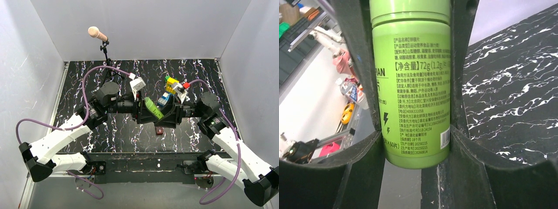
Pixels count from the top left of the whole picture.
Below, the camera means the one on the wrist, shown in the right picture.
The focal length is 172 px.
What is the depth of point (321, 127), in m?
2.225
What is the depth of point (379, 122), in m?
0.123
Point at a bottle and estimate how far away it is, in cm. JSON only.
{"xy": [412, 82], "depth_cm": 9.7}
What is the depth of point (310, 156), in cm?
87.0
